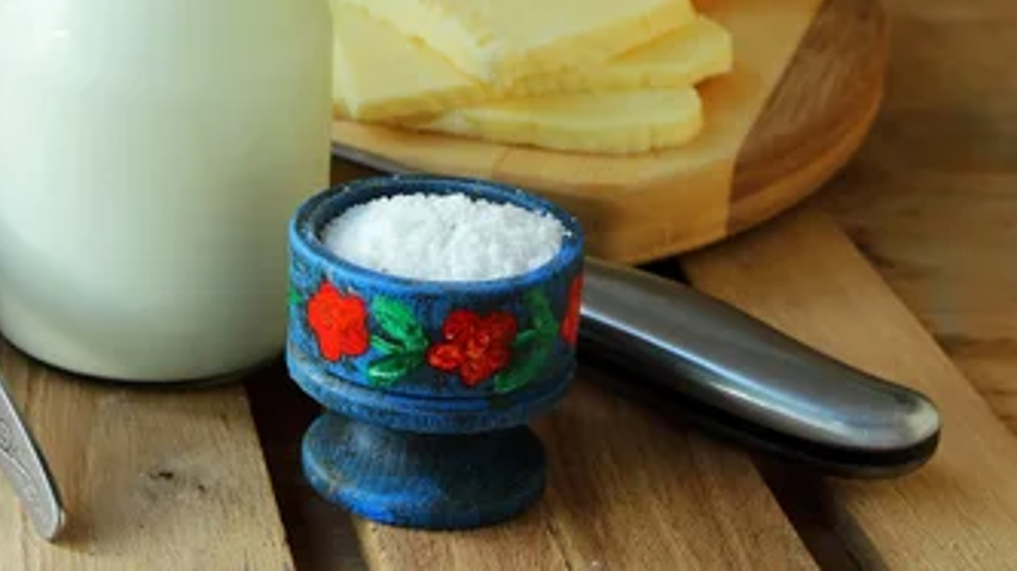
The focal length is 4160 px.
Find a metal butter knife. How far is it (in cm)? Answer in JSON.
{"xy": [749, 377], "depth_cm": 82.2}
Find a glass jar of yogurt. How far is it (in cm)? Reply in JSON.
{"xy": [151, 65], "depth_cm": 82.4}
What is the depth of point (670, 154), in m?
0.932
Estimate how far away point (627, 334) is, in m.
0.840
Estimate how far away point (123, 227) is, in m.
0.835
